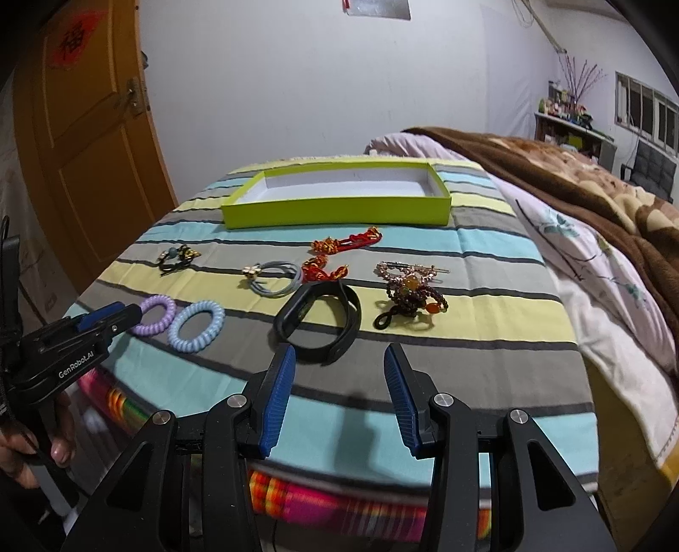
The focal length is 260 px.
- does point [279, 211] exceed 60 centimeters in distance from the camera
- no
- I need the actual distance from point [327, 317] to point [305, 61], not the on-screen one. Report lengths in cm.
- 143.0 centimeters
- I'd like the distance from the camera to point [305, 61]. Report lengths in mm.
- 976 millimeters
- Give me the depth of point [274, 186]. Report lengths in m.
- 0.421 meters
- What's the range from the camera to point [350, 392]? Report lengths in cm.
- 14.4 centimeters
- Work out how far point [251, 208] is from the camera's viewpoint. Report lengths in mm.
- 294 millimeters
